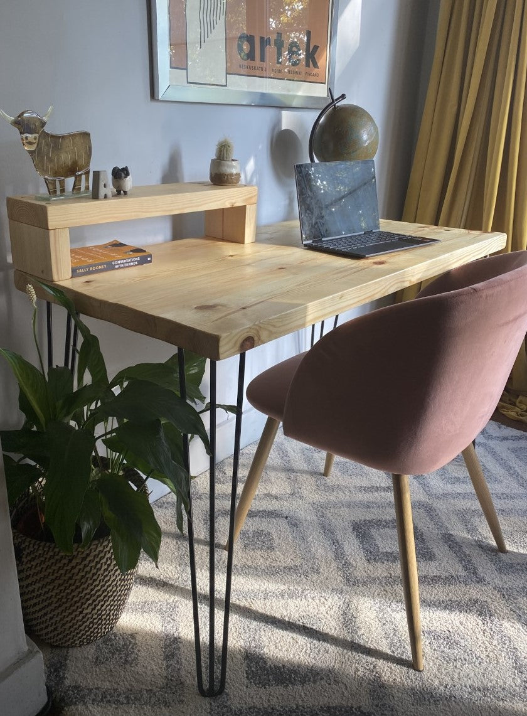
range to the book near x=106, y=258	211 centimeters
the book near x=106, y=258 size along longest axis	18 centimeters
the woven basket planter span across	27 centimeters
the globe stand vs the woven basket planter nearer camera	the woven basket planter
width of the globe in scene	19 centimeters
the laptop keyboard camera range	249 centimeters
